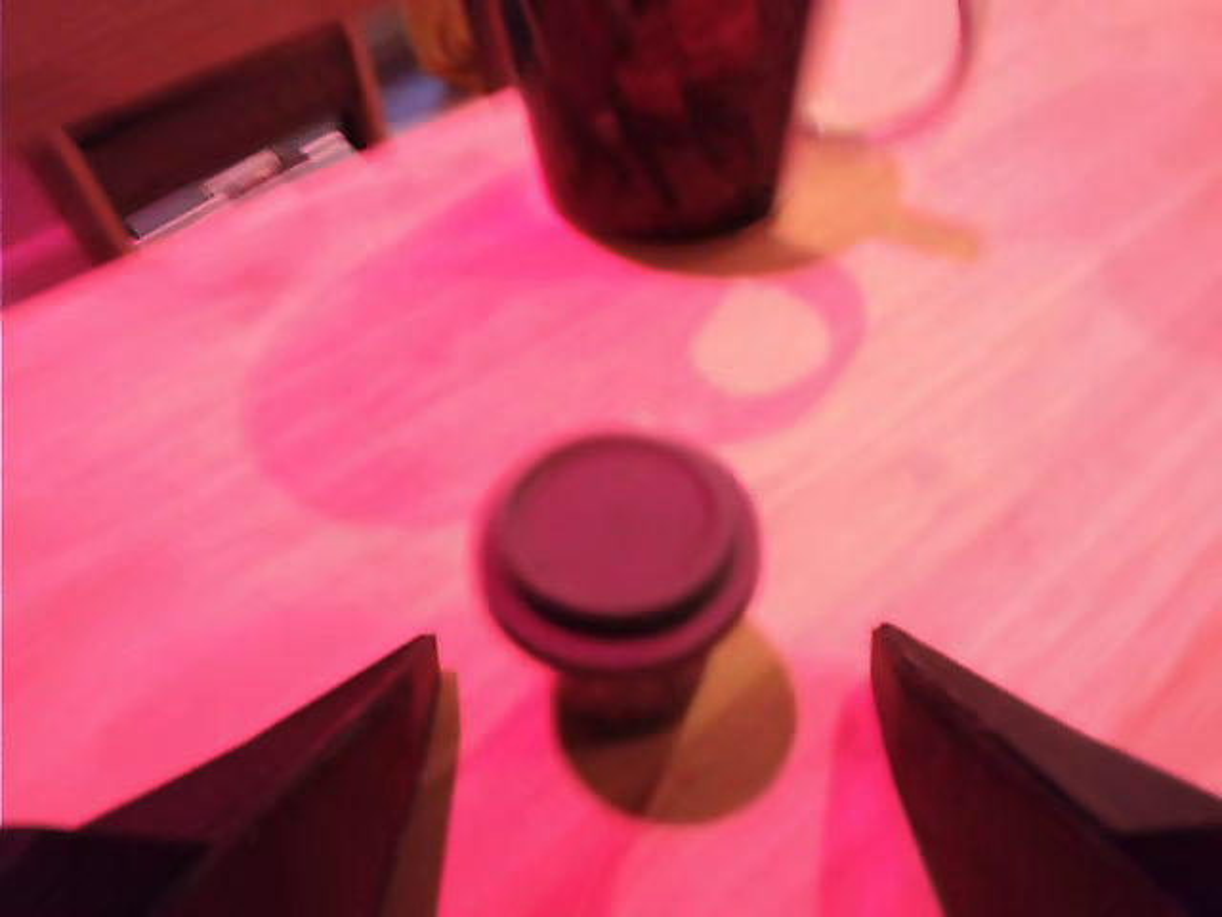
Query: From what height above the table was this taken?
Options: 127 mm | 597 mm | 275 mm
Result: 127 mm
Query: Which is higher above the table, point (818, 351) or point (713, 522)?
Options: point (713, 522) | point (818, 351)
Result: point (713, 522)
